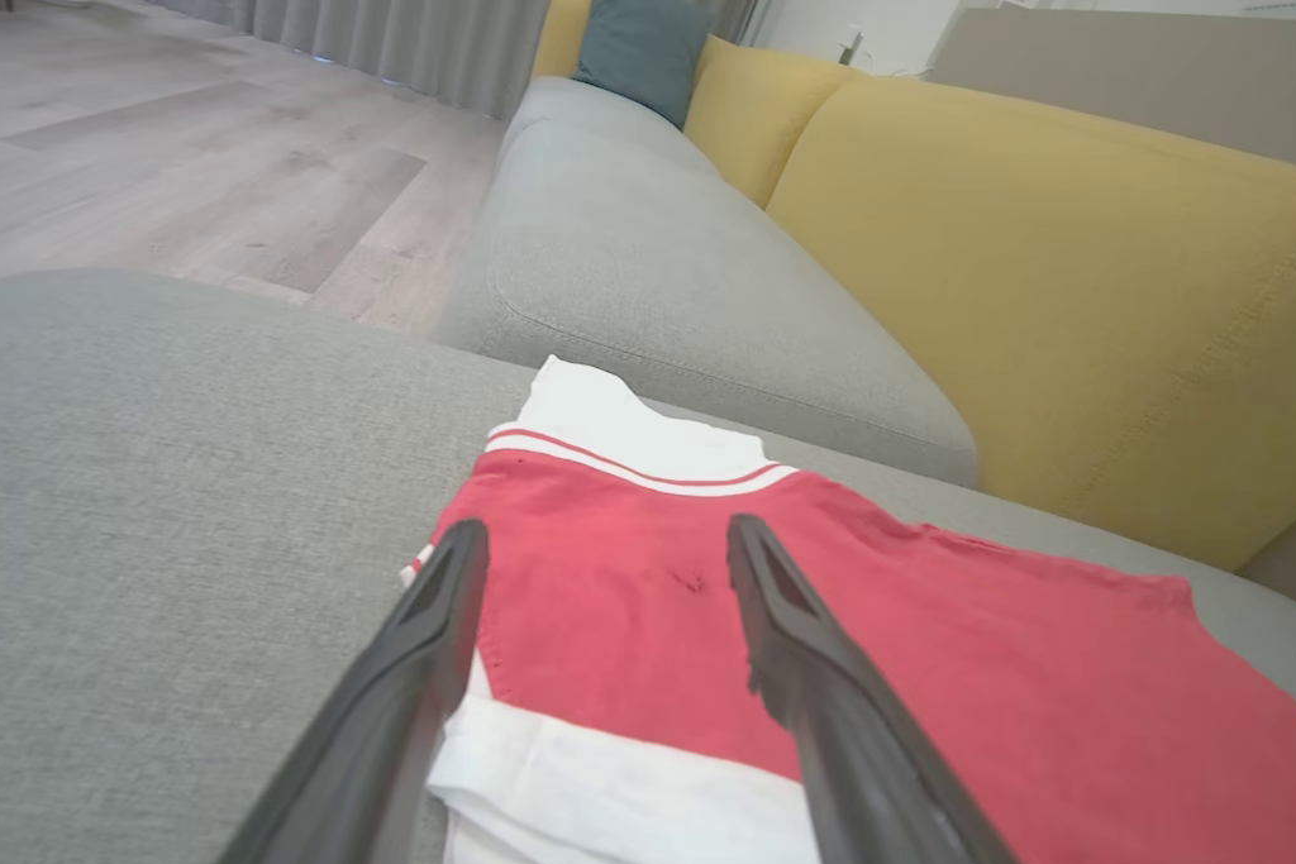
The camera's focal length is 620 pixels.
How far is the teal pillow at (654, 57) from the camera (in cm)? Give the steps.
True span ≈ 43.0 cm
Endpoints: (584, 38), (694, 68)
Span in the image = √((694 - 584)² + (68 - 38)²) = 114 px
Depth = focal length · true span / span in the image = 620 · 43.0 / 114 = 233.9 cm
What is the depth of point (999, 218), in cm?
76.3
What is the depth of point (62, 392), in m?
0.222
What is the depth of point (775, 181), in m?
1.504
